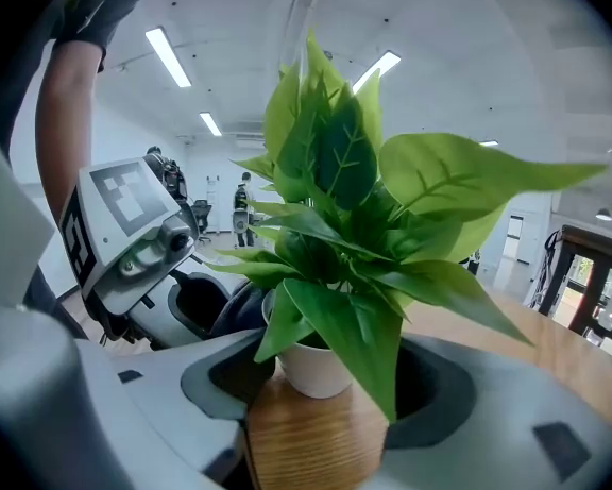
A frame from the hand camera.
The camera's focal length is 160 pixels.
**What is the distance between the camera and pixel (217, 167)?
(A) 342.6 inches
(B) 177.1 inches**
B

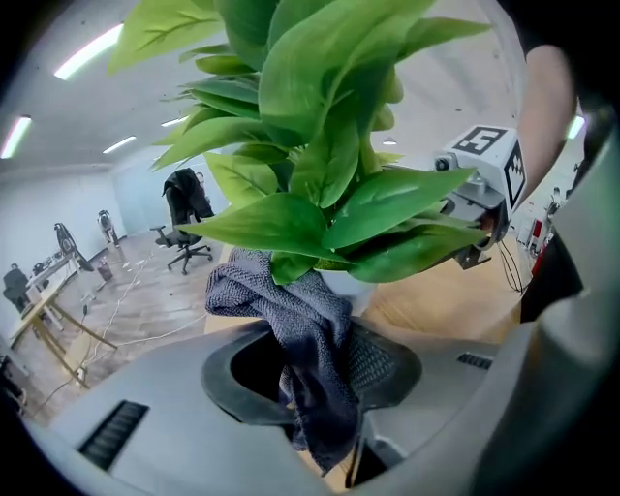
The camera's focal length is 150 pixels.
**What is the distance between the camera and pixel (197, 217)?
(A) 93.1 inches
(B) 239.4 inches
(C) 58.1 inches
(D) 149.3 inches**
C

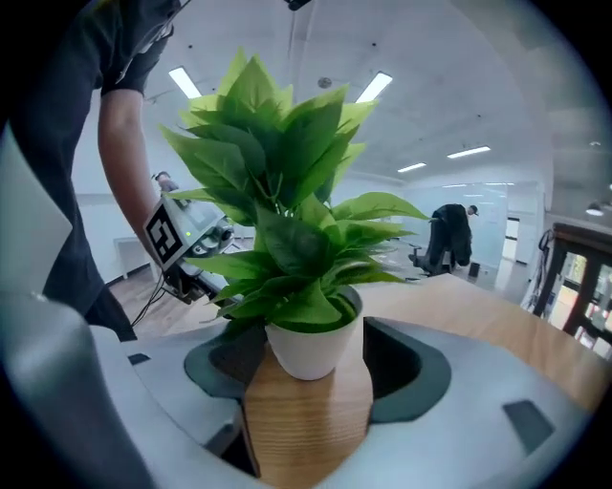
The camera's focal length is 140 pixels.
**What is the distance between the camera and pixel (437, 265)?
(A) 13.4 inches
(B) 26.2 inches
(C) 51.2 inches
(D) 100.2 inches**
C

